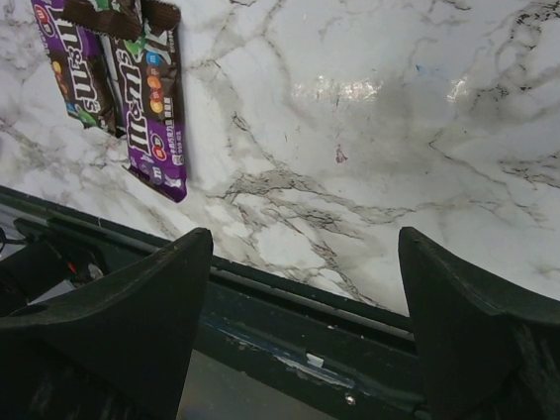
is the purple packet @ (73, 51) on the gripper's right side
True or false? False.
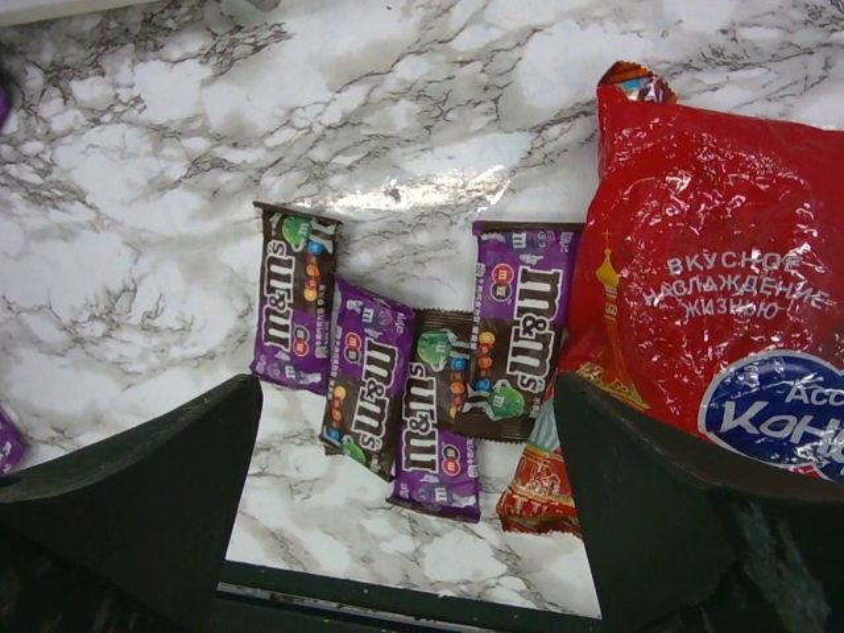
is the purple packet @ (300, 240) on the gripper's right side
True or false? False.
